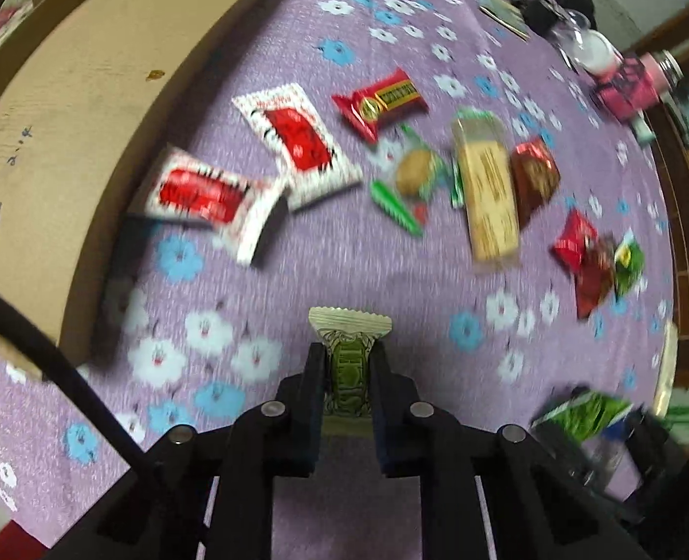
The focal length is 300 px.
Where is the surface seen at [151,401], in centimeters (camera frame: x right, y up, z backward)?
(-8.3, -5.3, -10.3)

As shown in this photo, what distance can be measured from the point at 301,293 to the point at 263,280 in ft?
0.056

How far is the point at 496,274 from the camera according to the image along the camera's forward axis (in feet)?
0.526

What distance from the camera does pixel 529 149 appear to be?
15.7 centimetres

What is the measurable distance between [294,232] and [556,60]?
45.3cm

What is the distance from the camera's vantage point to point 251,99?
5.03 inches

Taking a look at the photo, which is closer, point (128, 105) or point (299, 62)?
point (128, 105)

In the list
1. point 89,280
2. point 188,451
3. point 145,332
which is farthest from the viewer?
point 145,332

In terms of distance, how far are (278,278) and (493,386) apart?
0.428 feet

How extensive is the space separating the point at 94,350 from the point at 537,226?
10.58 inches

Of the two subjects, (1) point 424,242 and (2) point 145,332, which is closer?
(2) point 145,332

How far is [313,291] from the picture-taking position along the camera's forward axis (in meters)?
0.131

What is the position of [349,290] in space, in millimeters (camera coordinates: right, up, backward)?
(2, -5, -135)

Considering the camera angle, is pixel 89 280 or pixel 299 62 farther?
pixel 299 62

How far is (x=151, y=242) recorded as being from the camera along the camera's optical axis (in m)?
0.114

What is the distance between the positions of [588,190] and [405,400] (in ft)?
0.926

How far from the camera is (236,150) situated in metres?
0.130

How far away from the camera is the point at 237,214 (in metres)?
0.110

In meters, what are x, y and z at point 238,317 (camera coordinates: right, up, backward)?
(-0.044, -0.016, -0.120)

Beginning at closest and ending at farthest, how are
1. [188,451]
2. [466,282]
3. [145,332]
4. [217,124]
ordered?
1. [188,451]
2. [145,332]
3. [217,124]
4. [466,282]

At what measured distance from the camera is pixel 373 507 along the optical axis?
4.73 inches

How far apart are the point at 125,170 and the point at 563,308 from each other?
26.7cm

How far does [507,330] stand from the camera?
0.516 feet
